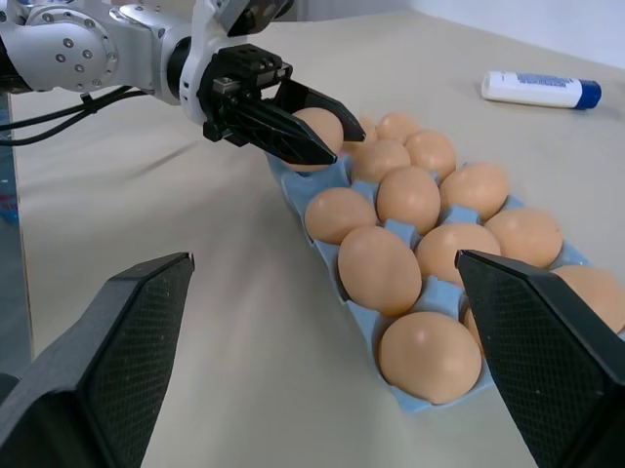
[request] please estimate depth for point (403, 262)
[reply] Somewhere near 20.9 cm.
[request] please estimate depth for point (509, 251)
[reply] Somewhere near 22.8 cm.
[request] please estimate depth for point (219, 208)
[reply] Somewhere near 30.9 cm.
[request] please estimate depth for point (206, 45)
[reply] Somewhere near 24.6 cm.
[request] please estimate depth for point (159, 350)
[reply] Somewhere near 7.9 cm.
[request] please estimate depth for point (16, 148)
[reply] Somewhere near 37.9 cm.
